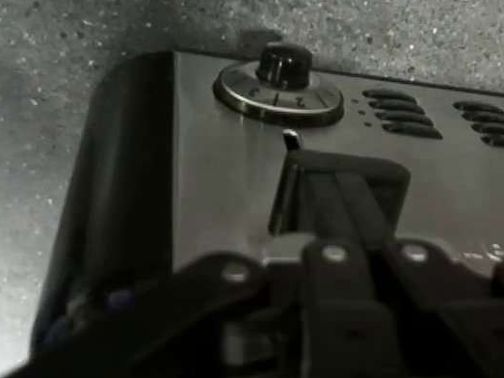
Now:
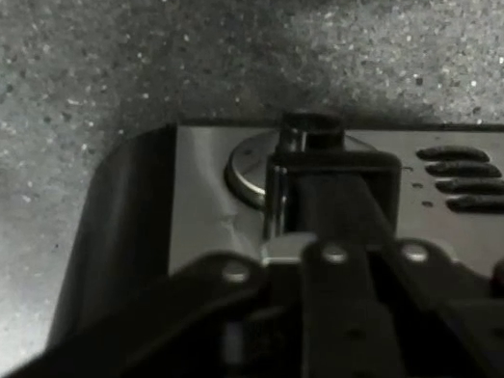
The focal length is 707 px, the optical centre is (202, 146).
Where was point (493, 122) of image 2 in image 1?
[423, 81]
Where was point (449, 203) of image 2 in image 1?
[383, 126]
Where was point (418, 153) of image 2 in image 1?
[363, 92]
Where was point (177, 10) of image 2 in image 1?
out of view
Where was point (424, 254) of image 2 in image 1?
on the gripper
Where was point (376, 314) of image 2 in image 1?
on the gripper
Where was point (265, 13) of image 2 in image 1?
out of view
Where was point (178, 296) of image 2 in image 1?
on the gripper
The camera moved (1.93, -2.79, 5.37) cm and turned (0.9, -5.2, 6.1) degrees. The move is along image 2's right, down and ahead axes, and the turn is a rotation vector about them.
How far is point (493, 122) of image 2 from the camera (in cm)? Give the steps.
In image 1: (423, 81)
Lens distortion: small
With the camera's turn undone = (423, 81) rotated by (-0.9, 5.2, -6.1) degrees = (487, 63)
Shift in y = 63 - 122 = -59 px
Pixels from centre = 63 - 146 = -83 px
Depth = (focal length · move down - pixels from centre · move ahead) / shift = (707 · (-2.79) - (-83) · 5.37) / (-59) = (-1972.53 - (-445.71)) / (-59) = -1526.82 / (-59) = 25.9 cm
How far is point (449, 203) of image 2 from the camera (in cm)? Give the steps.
In image 1: (383, 126)
Lens distortion: small
With the camera's turn undone = (383, 126) rotated by (-0.9, 5.2, -6.1) degrees = (450, 114)
Shift in y = 114 - 203 = -89 px
Pixels from centre = 114 - 146 = -32 px
Depth = (focal length · move down - pixels from centre · move ahead) / shift = (707 · (-2.79) - (-32) · 5.37) / (-89) = (-1972.53 - (-171.84)) / (-89) = -1800.69 / (-89) = 20.2 cm
